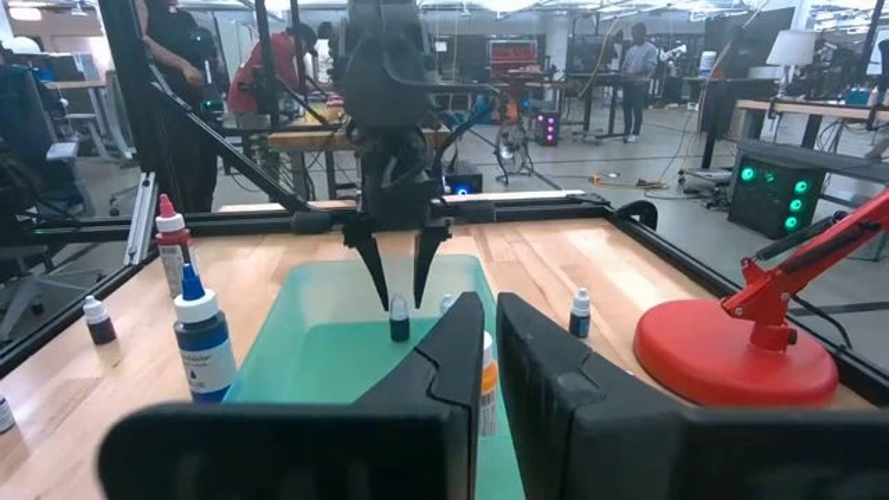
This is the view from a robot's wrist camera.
**Where in the image can you see the tall blue bottle?**
(204, 346)

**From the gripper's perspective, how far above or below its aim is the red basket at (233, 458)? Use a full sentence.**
I can't answer that: there isn't a red basket in the photo.

**How far would my fingertips travel in a straight line to get to the red-capped bottle? Tell me briefly.**
About 35.3 centimeters straight-line.

